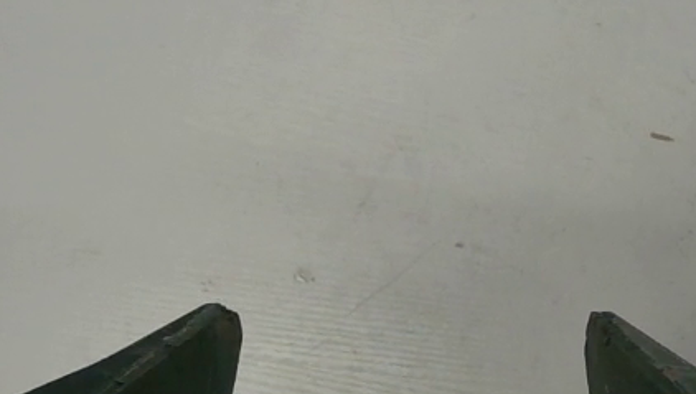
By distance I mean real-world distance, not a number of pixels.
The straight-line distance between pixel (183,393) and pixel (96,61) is 261 millimeters.
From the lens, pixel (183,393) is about 122 millimeters away.
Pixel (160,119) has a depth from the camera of 340 millimeters.
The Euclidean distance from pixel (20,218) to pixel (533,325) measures 227 millimeters.
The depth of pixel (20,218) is 320 millimeters.
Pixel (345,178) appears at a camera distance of 334 millimeters.
